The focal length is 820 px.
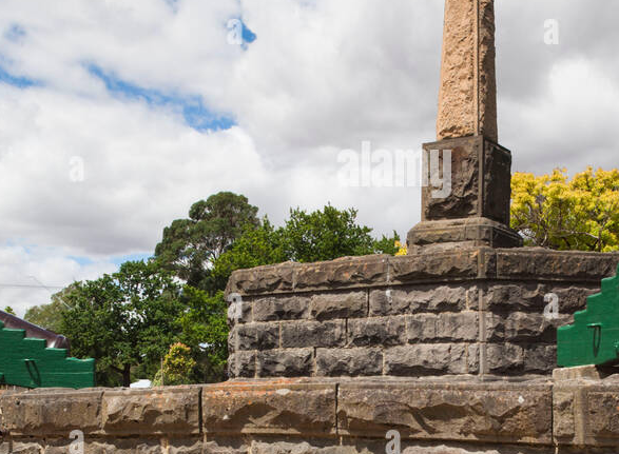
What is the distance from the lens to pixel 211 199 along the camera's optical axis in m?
59.9

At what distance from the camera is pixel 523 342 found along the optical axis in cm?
699

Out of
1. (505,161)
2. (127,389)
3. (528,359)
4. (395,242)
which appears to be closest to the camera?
(127,389)

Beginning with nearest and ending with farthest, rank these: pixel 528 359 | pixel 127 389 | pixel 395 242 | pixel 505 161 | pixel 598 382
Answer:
pixel 598 382 → pixel 127 389 → pixel 528 359 → pixel 505 161 → pixel 395 242

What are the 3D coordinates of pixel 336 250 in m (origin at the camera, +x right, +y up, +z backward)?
(0.98, -0.79, -27.93)

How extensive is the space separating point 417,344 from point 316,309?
1175 millimetres

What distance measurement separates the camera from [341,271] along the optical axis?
26.1 ft

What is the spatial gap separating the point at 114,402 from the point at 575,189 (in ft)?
86.9

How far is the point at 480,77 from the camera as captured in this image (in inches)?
320

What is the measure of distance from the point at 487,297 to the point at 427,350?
0.74 m

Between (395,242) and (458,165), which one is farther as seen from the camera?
(395,242)

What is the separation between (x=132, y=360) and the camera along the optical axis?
35228 millimetres

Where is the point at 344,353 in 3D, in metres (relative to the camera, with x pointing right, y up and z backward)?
(0.34, -1.20, -7.77)

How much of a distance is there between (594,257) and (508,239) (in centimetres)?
99

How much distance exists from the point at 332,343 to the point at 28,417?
3.12 metres

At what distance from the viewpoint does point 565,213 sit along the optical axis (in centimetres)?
2828

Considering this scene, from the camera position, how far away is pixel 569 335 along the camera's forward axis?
565 cm

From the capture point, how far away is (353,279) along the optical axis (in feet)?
25.7

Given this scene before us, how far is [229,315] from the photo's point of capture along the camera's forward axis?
29.3 feet

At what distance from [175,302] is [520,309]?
30.9 m

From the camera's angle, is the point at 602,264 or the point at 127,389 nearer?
the point at 127,389

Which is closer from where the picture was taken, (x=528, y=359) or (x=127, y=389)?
(x=127, y=389)

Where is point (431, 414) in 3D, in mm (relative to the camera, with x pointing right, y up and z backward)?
(604, -921, -3991)
